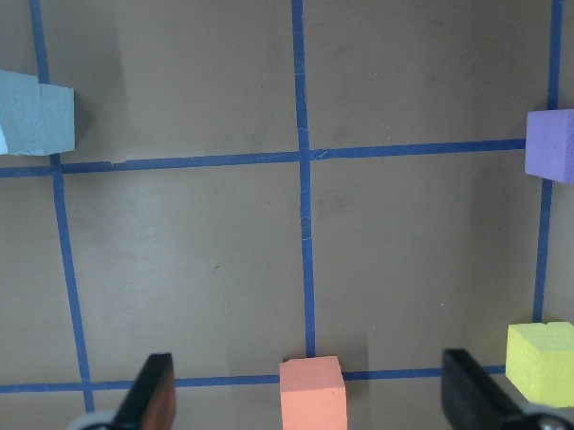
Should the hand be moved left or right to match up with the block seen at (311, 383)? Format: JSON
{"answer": "right"}
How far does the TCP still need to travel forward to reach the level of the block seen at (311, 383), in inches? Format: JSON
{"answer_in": 9.8}
